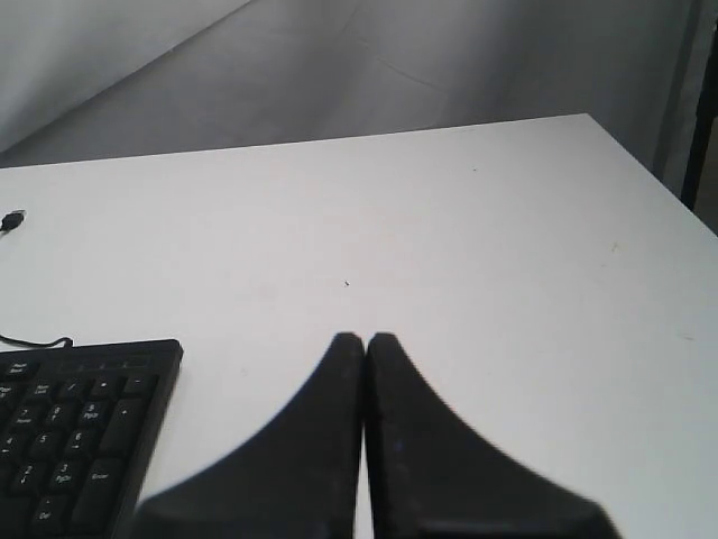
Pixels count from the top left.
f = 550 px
Quick one: depth of the spot at pixel (601, 192)? Answer: Roughly 0.518 m from the viewpoint.
Quick one: depth of the spot at pixel (29, 18)? Answer: Roughly 0.764 m from the viewpoint.
Quick one: depth of the spot at pixel (278, 131)? Answer: Roughly 0.899 m from the viewpoint.
Quick one: depth of the spot at pixel (152, 262)? Answer: Roughly 0.481 m from the viewpoint.
Quick one: depth of the spot at pixel (270, 462)? Answer: Roughly 0.066 m from the viewpoint.
